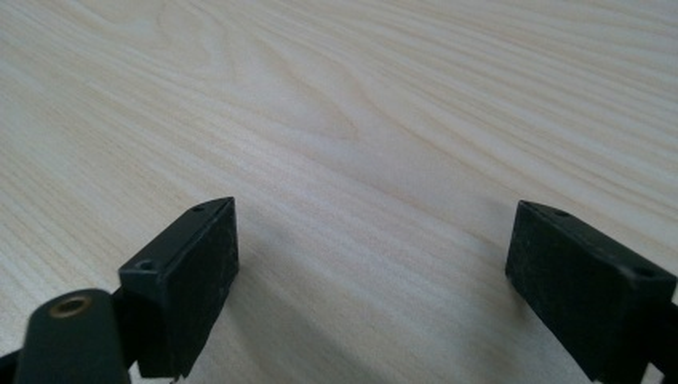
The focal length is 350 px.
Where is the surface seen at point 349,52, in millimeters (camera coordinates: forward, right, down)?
(150, 5, -60)

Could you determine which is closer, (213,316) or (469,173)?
(213,316)

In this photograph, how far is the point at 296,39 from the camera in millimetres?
154

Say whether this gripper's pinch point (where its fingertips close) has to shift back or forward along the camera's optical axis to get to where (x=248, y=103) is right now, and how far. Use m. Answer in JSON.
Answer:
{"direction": "forward", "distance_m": 0.023}

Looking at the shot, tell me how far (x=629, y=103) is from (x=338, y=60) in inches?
4.61

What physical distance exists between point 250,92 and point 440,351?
4.46 inches

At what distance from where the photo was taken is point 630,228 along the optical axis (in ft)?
0.36

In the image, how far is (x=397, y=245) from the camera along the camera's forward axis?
107 mm

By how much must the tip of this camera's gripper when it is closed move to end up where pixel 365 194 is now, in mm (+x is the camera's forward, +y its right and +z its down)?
(4, 0, -6)

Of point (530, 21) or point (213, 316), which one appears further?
point (530, 21)

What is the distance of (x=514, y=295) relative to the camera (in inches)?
3.94

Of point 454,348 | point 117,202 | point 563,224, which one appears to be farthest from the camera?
point 117,202

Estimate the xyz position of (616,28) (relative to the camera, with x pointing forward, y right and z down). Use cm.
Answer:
(15.7, 12.7, -7.5)

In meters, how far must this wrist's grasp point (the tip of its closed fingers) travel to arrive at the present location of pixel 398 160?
0.02

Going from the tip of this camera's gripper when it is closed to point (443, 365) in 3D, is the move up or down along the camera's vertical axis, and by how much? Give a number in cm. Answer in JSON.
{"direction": "down", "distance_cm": 3.9}

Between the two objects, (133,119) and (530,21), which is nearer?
(133,119)

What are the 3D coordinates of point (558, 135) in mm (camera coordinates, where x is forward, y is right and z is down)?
(128, 82, -21)

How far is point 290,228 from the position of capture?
0.362ft

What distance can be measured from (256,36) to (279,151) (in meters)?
0.07

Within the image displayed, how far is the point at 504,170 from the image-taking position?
0.397 feet

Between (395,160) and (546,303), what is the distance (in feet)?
0.21

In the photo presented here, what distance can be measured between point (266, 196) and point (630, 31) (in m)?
0.18

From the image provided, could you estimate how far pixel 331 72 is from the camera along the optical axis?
14.4 centimetres

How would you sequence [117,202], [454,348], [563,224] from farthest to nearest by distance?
[117,202]
[454,348]
[563,224]

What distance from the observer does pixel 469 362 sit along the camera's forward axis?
0.09 meters

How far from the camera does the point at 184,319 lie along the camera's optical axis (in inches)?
2.50

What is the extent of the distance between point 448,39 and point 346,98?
0.06 metres
